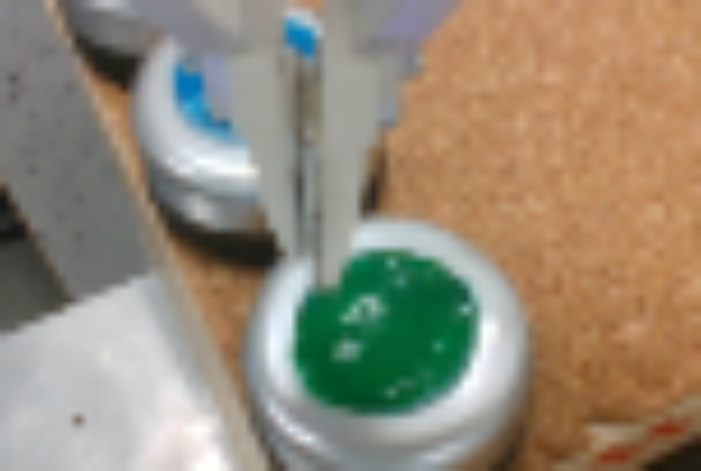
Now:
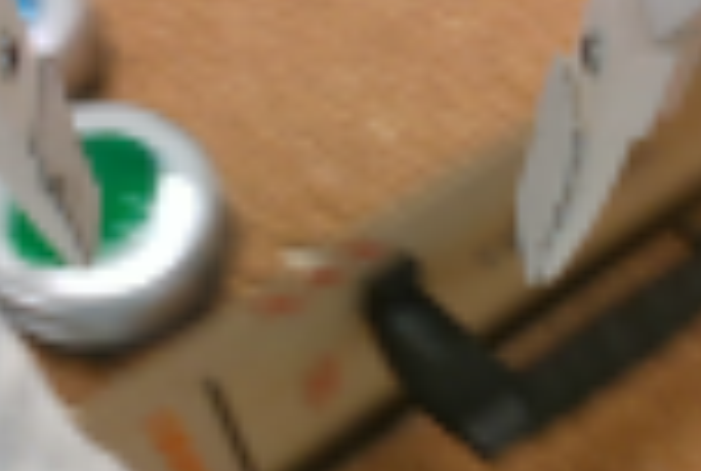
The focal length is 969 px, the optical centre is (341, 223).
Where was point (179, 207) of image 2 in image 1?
[494, 356]
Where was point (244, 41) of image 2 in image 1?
[545, 164]
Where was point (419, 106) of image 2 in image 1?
out of view
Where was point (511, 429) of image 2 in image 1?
out of view
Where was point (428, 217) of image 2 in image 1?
out of view
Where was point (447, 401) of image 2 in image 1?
out of view
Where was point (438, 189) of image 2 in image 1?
out of view
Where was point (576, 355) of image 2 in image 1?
out of view
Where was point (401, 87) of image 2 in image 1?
out of view
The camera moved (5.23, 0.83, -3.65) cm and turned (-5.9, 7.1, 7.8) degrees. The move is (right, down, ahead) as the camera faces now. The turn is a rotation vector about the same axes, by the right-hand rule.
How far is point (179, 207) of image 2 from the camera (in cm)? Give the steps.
Same point in image 1: (494, 356)
Lens distortion: small
Without the rotation = (494, 356) rotated by (5.9, -7.1, -7.8) degrees = (382, 241)
Shift in x = 382 - 179 = 203 px
Pixels from centre = 382 - 341 = 41 px
Depth = (focal length × move right - pixels from centre × move ahead) / shift = (969 × 5.23 - 41 × (-3.65)) / 203 = (5067.87 - (-149.65)) / 203 = 5217.52 / 203 = 25.7 cm
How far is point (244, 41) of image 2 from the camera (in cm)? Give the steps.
Same point in image 1: (545, 164)
Lens distortion: small
Without the rotation = (545, 164) rotated by (5.9, -7.1, -7.8) degrees = (408, 46)
Shift in x = 408 - 244 = 164 px
Pixels from centre = 408 - 341 = 67 px
Depth = (focal length × move right - pixels from centre × move ahead) / shift = (969 × 5.23 - 67 × (-3.65)) / 164 = (5067.87 - (-244.55)) / 164 = 5312.42 / 164 = 32.4 cm
